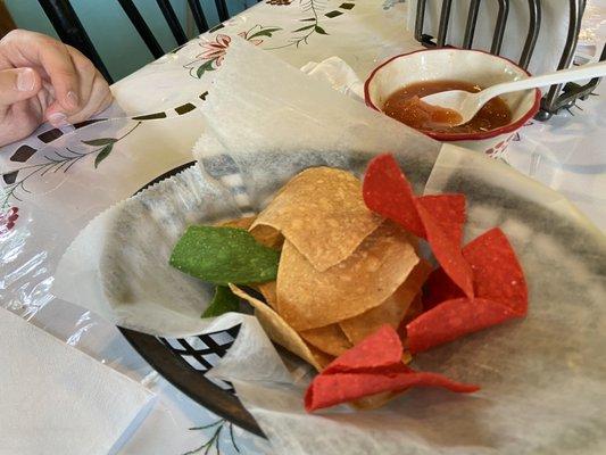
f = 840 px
What distance is the red salsa near column 441, row 116 from the camera at? Tell me briefly.
Answer:
56.1cm, roughly.
Along the viewing direction, how far away is the red tortilla chip near column 371, row 387? Tell me briefly.
Answer:
The red tortilla chip near column 371, row 387 sits about 39.4cm away.
Now find how far the red salsa near column 441, row 116 is from the red rim on bowl near column 462, row 134. Tell me briefly.
Answer:
4.8cm
